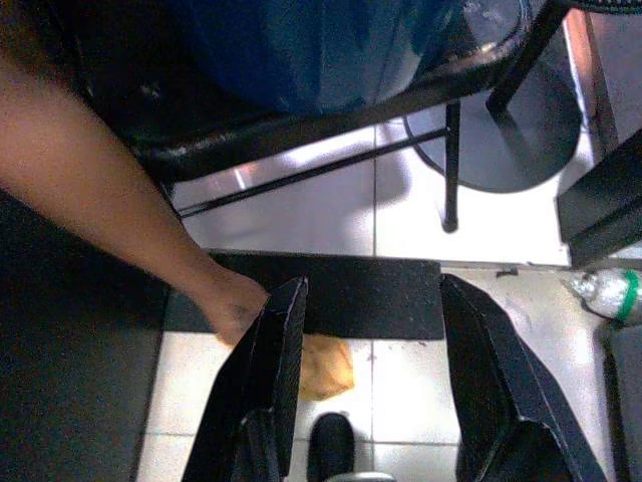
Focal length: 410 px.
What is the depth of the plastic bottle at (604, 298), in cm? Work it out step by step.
Real size ≈ 7.4 cm
Edge pixels: (604, 270), (604, 315)
Apparent size = 315 - 270 = 45 px
Distance from the camera = focal length · real size / apparent size = 410 · 7.4 / 45 = 67.4 cm
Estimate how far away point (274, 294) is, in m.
0.100
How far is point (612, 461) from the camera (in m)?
0.611
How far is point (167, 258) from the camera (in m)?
0.353
